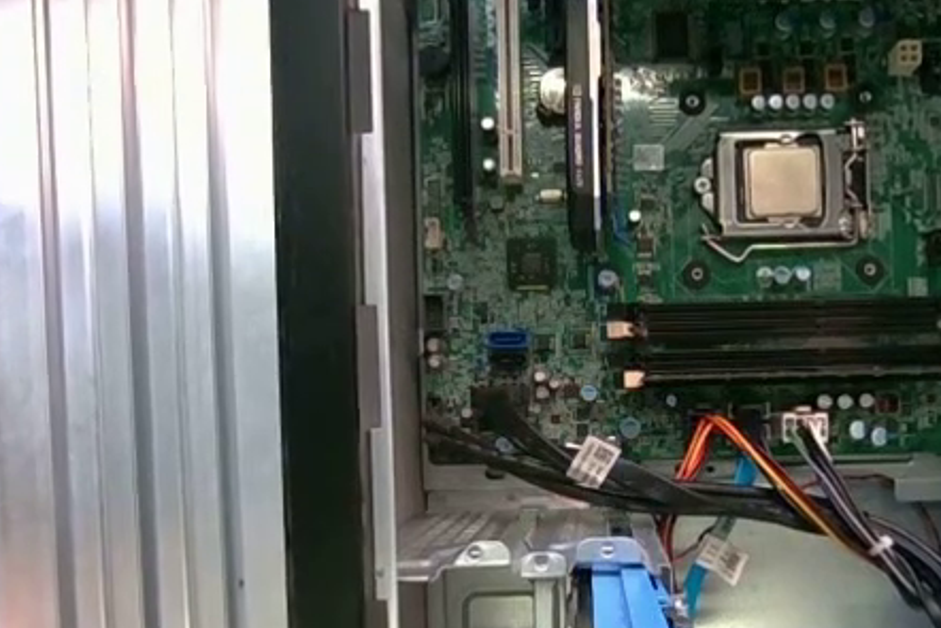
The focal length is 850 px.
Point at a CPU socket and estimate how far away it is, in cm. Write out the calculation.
Position in the image: (782, 190)
Edge pixels: (702, 198), (867, 182)
Size in pixels = sqrt((867 - 702)**2 + (198 - 182)**2) = 166 px
Real size ~ 7.2 cm
Distance from the camera = focal length * real size / size in pixels = 850 * 7.2 / 166 = 36.9 cm
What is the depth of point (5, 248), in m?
0.386
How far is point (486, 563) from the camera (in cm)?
22.5
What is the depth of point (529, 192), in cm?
36.2
